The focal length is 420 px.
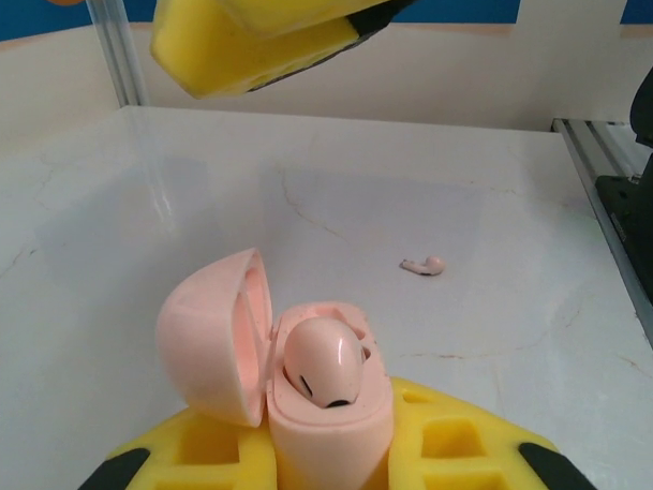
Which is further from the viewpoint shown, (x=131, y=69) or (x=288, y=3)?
(x=131, y=69)

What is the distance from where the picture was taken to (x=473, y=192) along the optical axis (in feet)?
1.420

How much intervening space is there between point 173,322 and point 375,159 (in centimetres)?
46.8

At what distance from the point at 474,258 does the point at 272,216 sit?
18.9cm

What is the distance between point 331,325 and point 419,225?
1.061 feet

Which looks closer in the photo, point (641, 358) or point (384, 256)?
point (641, 358)

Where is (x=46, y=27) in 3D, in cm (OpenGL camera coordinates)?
(-41.9, 32.5, -62.4)

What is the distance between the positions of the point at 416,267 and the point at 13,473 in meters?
0.273

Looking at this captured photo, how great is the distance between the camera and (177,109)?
2.314 ft

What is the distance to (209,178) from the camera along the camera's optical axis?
1.590 feet

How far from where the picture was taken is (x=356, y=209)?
412mm

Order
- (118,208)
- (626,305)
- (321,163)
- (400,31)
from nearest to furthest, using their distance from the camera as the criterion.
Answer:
(626,305)
(118,208)
(321,163)
(400,31)

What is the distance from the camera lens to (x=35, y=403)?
241mm

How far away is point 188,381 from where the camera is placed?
6.5cm

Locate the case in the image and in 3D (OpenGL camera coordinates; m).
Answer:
(330, 421), at (0.001, -0.027, -0.064)

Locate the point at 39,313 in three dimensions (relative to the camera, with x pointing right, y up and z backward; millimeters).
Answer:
(-208, -50, -304)

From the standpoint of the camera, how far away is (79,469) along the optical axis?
0.208m

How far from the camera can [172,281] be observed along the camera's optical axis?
0.329 meters
